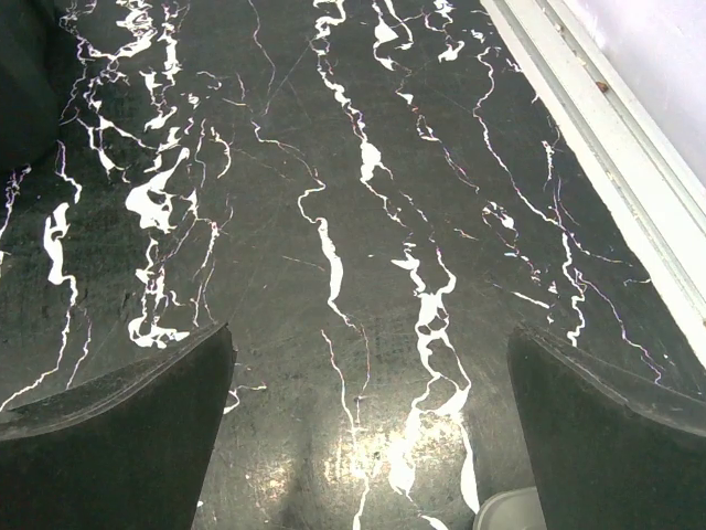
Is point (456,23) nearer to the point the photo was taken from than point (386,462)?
no
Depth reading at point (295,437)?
207 millimeters
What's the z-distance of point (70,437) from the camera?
71 millimeters
